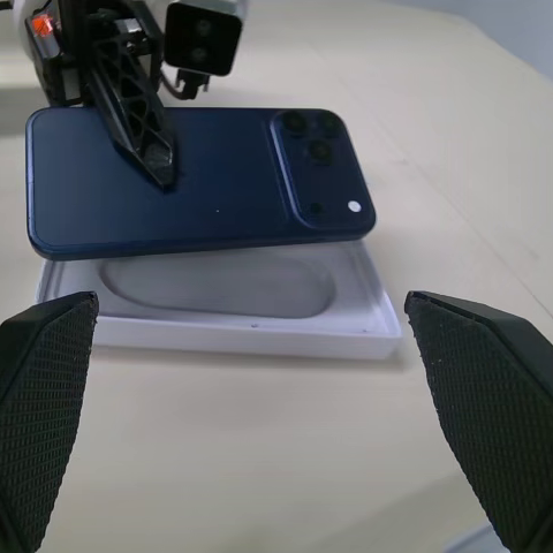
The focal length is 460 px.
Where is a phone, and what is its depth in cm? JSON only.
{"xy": [271, 177], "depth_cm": 21.1}
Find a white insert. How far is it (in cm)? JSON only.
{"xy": [309, 300], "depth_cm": 24.6}
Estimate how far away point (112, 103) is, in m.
0.200
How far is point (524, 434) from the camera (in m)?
0.063
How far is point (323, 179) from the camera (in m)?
0.218
